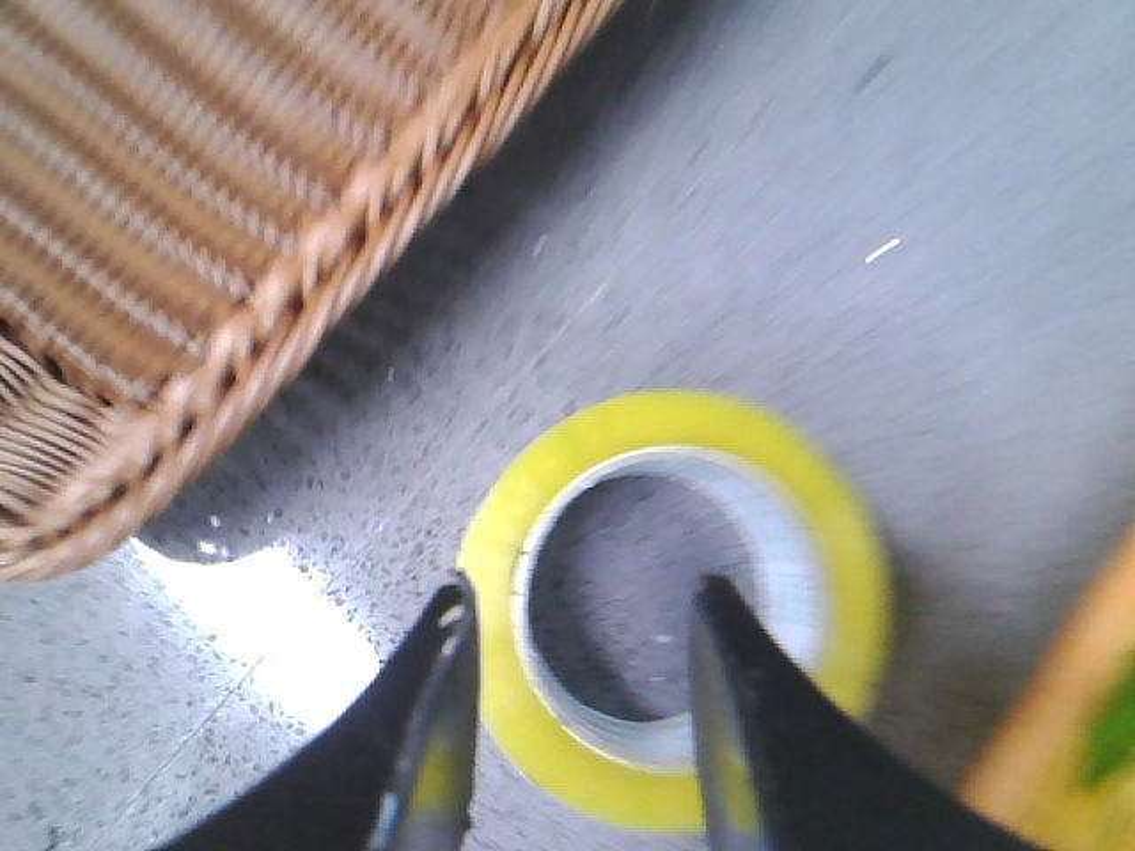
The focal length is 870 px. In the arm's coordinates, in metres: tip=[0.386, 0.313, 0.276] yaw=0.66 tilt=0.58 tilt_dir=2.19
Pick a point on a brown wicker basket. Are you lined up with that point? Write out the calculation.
Brown wicker basket: pixel (219, 163)
Where the gripper would land: (564, 621)
Offset right in the picture ~ -0.100 m
Offset up in the picture ~ 0.137 m
Picture right, in the arm's axes = (cos(yaw), sin(yaw)) = (cos(0.66), sin(0.66)) = (0.790, 0.613)
Picture up, in the arm's axes = (-sin(yaw), cos(yaw)) = (-0.613, 0.790)
Move = offset right * picture right + offset up * picture up = -0.100 * (0.790, 0.613) + 0.137 * (-0.613, 0.790) = (-0.163, 0.047) m
Target = tip + move = (0.386, 0.313) + (-0.163, 0.047) = (0.223, 0.360) m
Distance to move = sqrt((-0.163)**2 + 0.047**2) = 0.170 m
Lined up (within 0.02 m)? 0.170 >= 0.02, so no
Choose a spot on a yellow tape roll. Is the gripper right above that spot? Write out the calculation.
Yellow tape roll: pixel (625, 772)
Where the gripper would land: (564, 621)
Offset right in the picture ~ 0.014 m
Offset up in the picture ~ -0.036 m
Picture right, in the arm's axes = (cos(yaw), sin(yaw)) = (cos(0.66), sin(0.66)) = (0.790, 0.613)
Picture up, in the arm's axes = (-sin(yaw), cos(yaw)) = (-0.613, 0.790)
Move = offset right * picture right + offset up * picture up = 0.014 * (0.790, 0.613) + (-0.036) * (-0.613, 0.790) = (0.033, -0.020) m
Target = tip + move = (0.386, 0.313) + (0.033, -0.020) = (0.419, 0.293) m
Distance to move = sqrt(0.033**2 + (-0.020)**2) = 0.039 m
Lined up (within 0.02 m)? 0.039 >= 0.02, so no
